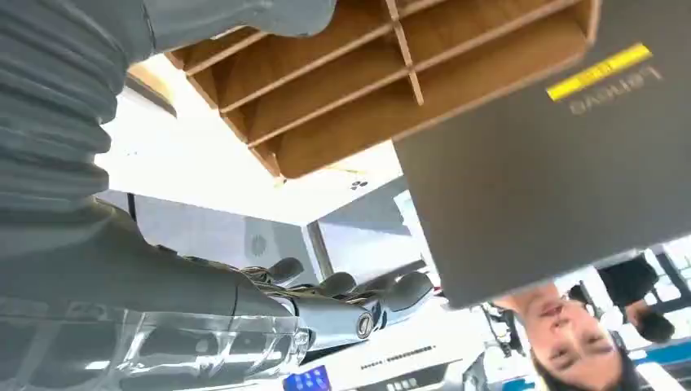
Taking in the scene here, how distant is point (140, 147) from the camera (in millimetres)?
310

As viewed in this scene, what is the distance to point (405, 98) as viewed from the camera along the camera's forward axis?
0.651 feet

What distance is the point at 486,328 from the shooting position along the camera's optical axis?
1.79m

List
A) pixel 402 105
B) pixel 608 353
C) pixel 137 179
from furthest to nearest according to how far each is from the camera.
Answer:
pixel 608 353
pixel 137 179
pixel 402 105

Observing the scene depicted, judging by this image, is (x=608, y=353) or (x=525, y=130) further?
(x=608, y=353)

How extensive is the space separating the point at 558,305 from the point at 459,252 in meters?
0.56

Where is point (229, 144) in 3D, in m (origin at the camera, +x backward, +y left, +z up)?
(-0.394, 0.130, 0.060)

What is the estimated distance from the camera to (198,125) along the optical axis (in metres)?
0.34

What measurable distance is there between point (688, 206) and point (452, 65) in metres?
0.17

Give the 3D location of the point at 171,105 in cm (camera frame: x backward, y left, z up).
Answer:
(-30.3, 15.1, 8.1)

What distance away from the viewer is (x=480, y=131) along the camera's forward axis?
307mm

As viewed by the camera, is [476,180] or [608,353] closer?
[476,180]

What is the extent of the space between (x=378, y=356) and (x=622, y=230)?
18.982 feet

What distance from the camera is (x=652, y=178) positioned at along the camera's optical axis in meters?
0.23

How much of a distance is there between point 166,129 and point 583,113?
340mm

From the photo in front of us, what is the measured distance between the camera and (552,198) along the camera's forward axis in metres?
0.26

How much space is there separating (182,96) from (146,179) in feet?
0.45

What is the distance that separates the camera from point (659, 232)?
217 millimetres

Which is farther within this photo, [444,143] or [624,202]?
[444,143]

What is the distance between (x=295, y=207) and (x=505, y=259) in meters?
0.41

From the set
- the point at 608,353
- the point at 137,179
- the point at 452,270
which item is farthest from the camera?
the point at 608,353

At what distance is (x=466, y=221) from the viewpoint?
11.11 inches

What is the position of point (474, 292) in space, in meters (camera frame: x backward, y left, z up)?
(-0.257, -0.094, -0.069)
